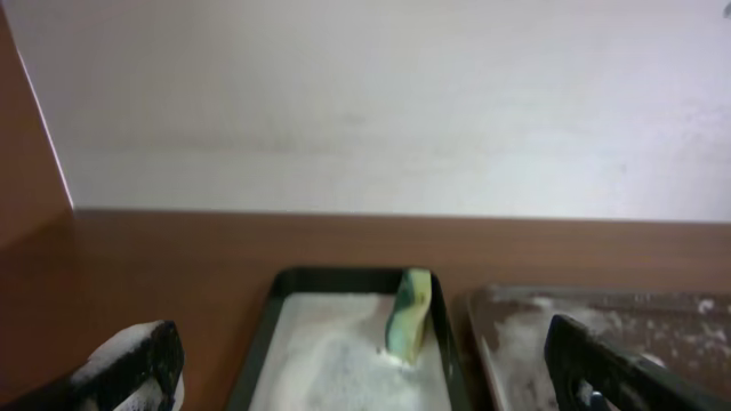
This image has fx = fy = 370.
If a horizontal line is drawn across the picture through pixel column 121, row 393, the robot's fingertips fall above it.
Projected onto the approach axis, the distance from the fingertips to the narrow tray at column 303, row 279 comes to 28.8 centimetres.
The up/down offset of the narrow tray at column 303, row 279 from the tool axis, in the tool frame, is 20.1 centimetres down.
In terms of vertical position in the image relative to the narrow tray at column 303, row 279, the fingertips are further down.
